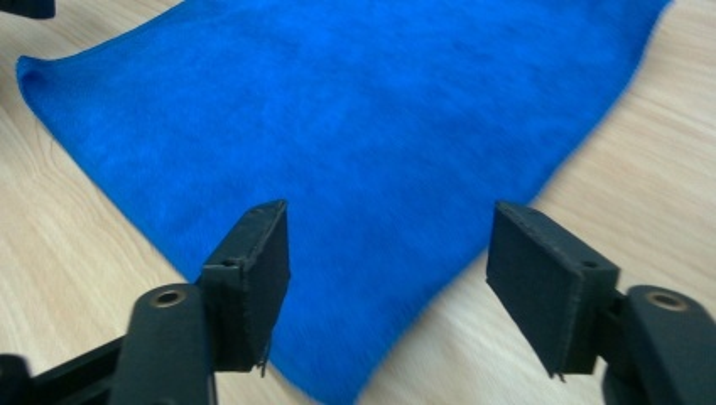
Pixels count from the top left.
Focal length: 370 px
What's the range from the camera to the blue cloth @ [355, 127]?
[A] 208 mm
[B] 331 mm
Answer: [A]
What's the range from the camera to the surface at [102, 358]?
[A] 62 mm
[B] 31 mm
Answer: [A]
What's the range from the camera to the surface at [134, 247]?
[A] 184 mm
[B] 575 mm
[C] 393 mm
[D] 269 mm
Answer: [A]
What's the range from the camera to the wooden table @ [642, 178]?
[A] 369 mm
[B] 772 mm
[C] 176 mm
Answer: [C]
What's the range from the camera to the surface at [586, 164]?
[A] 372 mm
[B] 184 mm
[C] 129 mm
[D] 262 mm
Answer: [B]
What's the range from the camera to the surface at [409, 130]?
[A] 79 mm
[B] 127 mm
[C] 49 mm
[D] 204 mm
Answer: [D]
